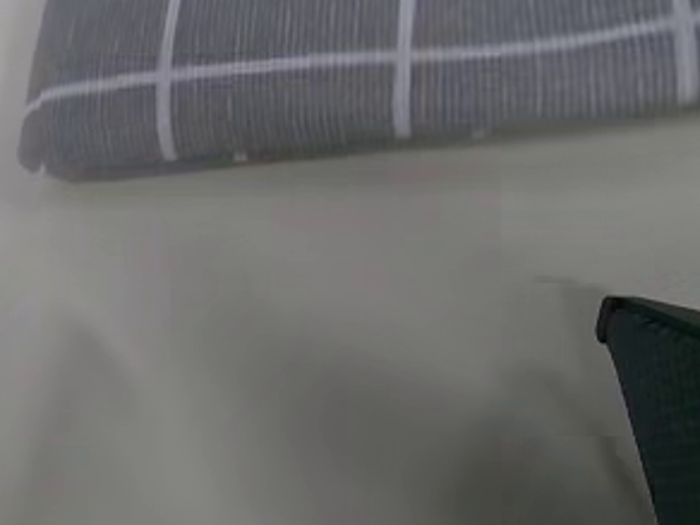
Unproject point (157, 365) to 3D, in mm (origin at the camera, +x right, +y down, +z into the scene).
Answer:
(-25, 13, 120)

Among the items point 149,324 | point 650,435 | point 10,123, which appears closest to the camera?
point 650,435

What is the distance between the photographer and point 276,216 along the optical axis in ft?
0.421

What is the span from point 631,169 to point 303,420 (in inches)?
1.99

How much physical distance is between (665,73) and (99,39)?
0.076 meters

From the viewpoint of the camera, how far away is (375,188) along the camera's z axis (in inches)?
5.04

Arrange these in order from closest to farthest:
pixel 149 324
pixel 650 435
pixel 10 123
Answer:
pixel 650 435, pixel 149 324, pixel 10 123

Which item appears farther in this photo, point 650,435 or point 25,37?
point 25,37

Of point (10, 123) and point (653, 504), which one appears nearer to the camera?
point (653, 504)

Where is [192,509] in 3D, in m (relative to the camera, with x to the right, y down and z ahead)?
(-0.019, 0.029, 0.111)

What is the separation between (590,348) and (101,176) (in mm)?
70

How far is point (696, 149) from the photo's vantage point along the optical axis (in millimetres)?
122

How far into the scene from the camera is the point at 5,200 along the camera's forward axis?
139mm

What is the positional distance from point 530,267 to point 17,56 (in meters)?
0.093

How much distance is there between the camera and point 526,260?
119 mm

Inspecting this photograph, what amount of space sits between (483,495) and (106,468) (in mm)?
44

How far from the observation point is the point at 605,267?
11.7cm

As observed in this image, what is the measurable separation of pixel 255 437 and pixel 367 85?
0.154 ft

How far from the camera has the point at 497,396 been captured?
4.41 inches

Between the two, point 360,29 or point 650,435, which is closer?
point 650,435

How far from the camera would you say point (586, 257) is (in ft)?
0.387

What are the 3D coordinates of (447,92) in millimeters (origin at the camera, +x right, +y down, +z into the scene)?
(12, -21, 121)

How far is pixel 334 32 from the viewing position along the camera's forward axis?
0.416 ft
